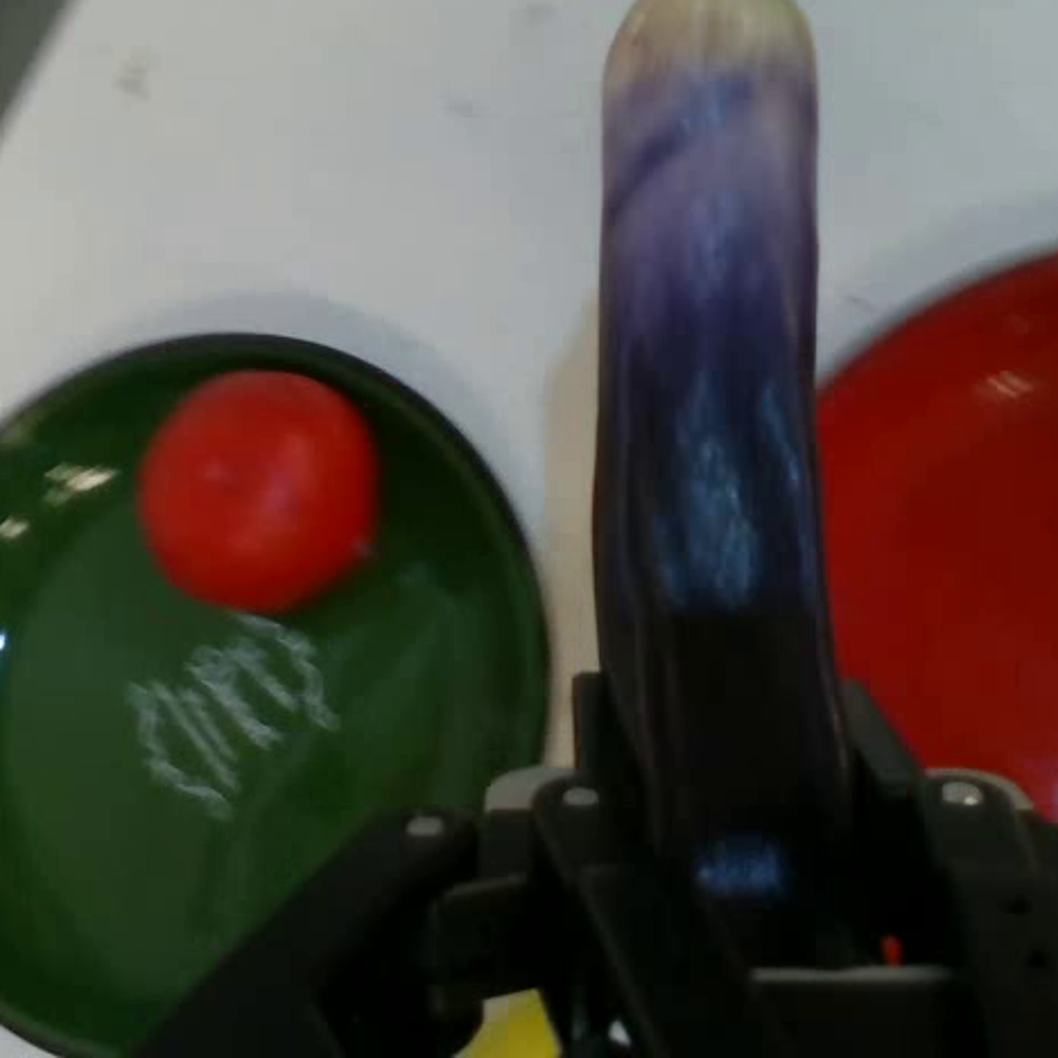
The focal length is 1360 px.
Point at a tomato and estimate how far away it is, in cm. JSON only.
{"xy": [258, 489], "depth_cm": 38.7}
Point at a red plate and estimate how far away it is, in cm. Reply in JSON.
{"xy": [1016, 561], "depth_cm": 38.9}
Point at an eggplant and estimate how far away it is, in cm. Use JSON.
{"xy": [710, 426], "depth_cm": 15.3}
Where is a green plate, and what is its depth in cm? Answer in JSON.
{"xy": [1, 833], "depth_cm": 44.3}
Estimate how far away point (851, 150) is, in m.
0.428
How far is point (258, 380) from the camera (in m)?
0.408
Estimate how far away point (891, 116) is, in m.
0.427
